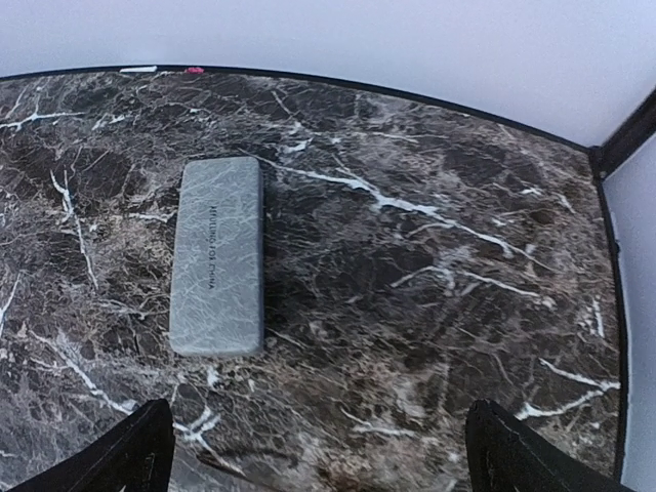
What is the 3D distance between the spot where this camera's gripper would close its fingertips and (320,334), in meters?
0.171

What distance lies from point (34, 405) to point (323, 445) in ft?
0.838

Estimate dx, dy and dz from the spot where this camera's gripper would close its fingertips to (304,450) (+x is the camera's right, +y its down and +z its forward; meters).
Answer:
(-0.010, 0.097, 0.134)

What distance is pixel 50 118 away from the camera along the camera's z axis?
347mm

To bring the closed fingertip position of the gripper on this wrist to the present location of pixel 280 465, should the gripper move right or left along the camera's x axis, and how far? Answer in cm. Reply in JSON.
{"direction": "left", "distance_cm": 2.8}

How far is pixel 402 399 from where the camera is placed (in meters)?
0.246

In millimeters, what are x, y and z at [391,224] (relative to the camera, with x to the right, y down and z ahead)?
(64, -19, 304)

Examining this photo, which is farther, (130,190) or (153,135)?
(153,135)

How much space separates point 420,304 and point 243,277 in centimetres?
14.3

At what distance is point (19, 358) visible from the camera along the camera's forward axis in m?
0.233

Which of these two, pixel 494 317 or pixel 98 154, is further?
pixel 98 154

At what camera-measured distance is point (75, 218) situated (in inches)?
11.50

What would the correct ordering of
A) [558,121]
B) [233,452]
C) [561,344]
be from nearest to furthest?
[233,452] < [561,344] < [558,121]

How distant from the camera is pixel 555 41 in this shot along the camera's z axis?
276 mm

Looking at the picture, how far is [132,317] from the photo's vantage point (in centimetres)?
25.9

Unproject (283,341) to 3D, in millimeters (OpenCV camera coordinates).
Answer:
(-27, 72, 260)

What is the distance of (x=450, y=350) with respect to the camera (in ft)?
0.861

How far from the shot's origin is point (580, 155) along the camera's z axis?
36.3 cm

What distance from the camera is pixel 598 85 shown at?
11.90 inches

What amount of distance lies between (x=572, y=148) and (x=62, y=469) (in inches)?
21.15

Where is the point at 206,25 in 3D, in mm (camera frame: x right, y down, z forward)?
(-131, -259, 341)

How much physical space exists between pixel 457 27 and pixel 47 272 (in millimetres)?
480

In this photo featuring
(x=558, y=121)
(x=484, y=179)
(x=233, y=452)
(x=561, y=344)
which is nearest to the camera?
(x=233, y=452)

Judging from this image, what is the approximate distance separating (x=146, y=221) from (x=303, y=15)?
0.267 metres

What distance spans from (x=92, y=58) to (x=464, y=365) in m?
0.598

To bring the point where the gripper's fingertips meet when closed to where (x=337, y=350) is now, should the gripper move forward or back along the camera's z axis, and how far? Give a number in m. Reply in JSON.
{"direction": "forward", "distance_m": 0.166}

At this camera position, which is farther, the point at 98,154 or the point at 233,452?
the point at 98,154
